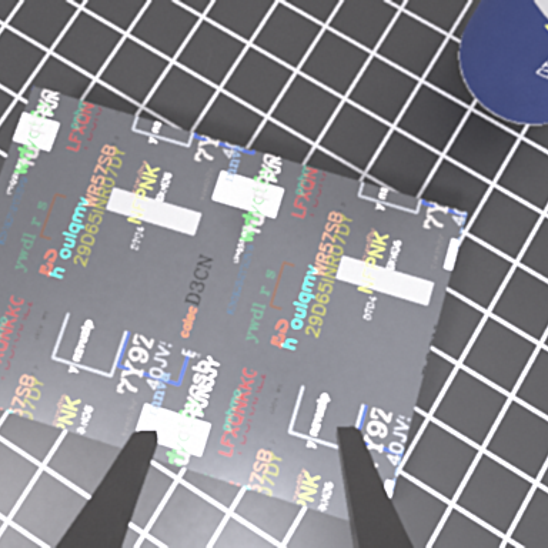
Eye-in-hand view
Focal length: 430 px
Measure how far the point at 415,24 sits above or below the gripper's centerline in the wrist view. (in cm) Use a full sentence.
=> Measured in the wrist cam image, the point at 415,24's vertical distance from the end effector's aim line is 12.3 cm up.
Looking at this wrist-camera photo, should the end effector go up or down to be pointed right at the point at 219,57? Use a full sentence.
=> In the wrist camera frame, the gripper points at the point at 219,57 by going up.
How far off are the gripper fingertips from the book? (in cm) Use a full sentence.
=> The book sits 9.8 cm from the gripper's fingertips.
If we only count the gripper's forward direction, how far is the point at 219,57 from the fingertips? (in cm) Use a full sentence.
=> Counting only the direction the gripper points, the point at 219,57 is ahead of the jaw tips by 16.7 cm.
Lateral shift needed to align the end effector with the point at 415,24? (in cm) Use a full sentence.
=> For the fingers to line up with the point at 415,24, the hand should shift 8.3 cm right.
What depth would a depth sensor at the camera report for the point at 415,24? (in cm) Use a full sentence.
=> The point at 415,24 sits 23.2 cm from the camera.
